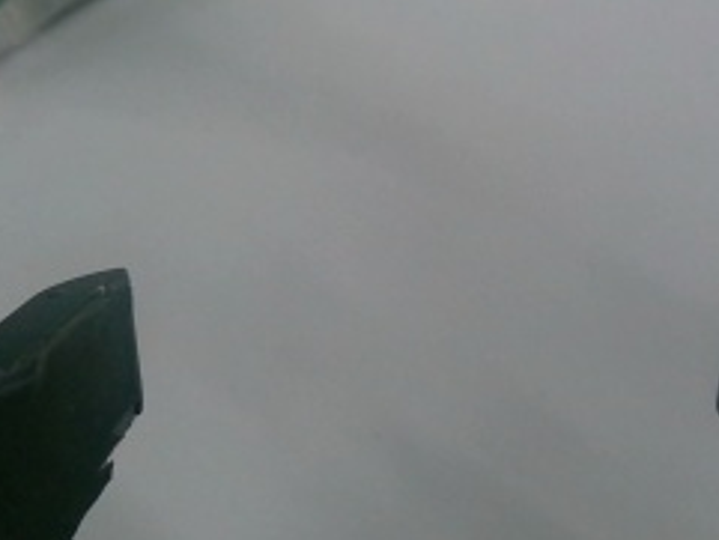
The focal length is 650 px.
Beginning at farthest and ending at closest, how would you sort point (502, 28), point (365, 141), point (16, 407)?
point (502, 28) > point (365, 141) > point (16, 407)

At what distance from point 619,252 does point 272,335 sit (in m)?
0.106

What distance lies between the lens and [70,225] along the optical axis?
217 millimetres

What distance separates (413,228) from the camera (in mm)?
205

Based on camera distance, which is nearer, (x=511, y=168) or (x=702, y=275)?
(x=702, y=275)

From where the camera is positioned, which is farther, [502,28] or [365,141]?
[502,28]

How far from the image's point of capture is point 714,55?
235mm

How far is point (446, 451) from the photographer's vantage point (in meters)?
0.168

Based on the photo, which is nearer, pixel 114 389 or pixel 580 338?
pixel 114 389

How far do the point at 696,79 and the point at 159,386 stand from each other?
20.9 cm

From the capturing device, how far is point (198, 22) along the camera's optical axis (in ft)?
0.866

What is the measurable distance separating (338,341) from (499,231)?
0.201 feet

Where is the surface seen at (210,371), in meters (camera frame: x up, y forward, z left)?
(-0.029, 0.187, 0.042)

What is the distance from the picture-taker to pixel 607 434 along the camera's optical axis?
0.167m

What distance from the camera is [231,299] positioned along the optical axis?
19.8cm

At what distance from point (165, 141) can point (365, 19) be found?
0.094m

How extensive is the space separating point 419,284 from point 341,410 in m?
0.044

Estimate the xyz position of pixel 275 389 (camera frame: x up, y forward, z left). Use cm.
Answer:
(-3.3, 18.2, 2.3)

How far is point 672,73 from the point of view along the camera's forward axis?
23.1 centimetres

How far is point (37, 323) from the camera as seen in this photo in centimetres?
7.6

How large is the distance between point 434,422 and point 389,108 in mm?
116

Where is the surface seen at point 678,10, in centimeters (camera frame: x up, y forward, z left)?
(10.2, 24.9, -12.6)

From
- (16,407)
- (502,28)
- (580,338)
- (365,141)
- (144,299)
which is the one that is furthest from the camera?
(502,28)
